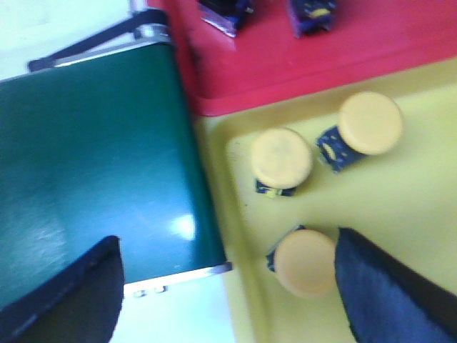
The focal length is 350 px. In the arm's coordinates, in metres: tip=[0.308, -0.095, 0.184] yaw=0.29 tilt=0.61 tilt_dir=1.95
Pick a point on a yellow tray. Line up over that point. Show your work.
Yellow tray: pixel (395, 196)
Going straight down, the gripper lands at: (248, 256)
Offset right in the picture ≈ 0.118 m
Offset up in the picture ≈ 0.043 m
Picture right, in the arm's axes = (cos(yaw), sin(yaw)) = (cos(0.29), sin(0.29)) = (0.958, 0.286)
Picture up, in the arm's axes = (-sin(yaw), cos(yaw)) = (-0.286, 0.958)
Move = offset right * picture right + offset up * picture up = 0.118 * (0.958, 0.286) + 0.043 * (-0.286, 0.958) = (0.101, 0.075) m
Goal = tip + move = (0.308, -0.095) + (0.101, 0.075) = (0.409, -0.020) m
Length of the move = sqrt(0.101^2 + 0.075^2) = 0.126 m
Lined up to begin with (within 0.02 m)? 0.126 >= 0.02, so no
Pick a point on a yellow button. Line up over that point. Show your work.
Yellow button: pixel (370, 121)
Going straight down, the gripper lands at: (248, 256)
Offset right in the picture ≈ 0.078 m
Offset up in the picture ≈ 0.077 m
Picture right, in the arm's axes = (cos(yaw), sin(yaw)) = (cos(0.29), sin(0.29)) = (0.958, 0.286)
Picture up, in the arm's axes = (-sin(yaw), cos(yaw)) = (-0.286, 0.958)
Move = offset right * picture right + offset up * picture up = 0.078 * (0.958, 0.286) + 0.077 * (-0.286, 0.958) = (0.053, 0.096) m
Goal = tip + move = (0.308, -0.095) + (0.053, 0.096) = (0.361, 0.001) m
Length of the move = sqrt(0.053^2 + 0.096^2) = 0.110 m
Lined up to begin with (within 0.02 m)? 0.110 >= 0.02, so no
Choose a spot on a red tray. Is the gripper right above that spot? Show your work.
Red tray: pixel (380, 37)
Going straight down, the gripper lands at: (248, 256)
Offset right in the picture ≈ 0.118 m
Offset up in the picture ≈ 0.177 m
Picture right, in the arm's axes = (cos(yaw), sin(yaw)) = (cos(0.29), sin(0.29)) = (0.958, 0.286)
Picture up, in the arm's axes = (-sin(yaw), cos(yaw)) = (-0.286, 0.958)
Move = offset right * picture right + offset up * picture up = 0.118 * (0.958, 0.286) + 0.177 * (-0.286, 0.958) = (0.062, 0.203) m
Goal = tip + move = (0.308, -0.095) + (0.062, 0.203) = (0.370, 0.108) m
Length of the move = sqrt(0.062^2 + 0.203^2) = 0.212 m
Lined up (within 0.02 m)? 0.212 >= 0.02, so no
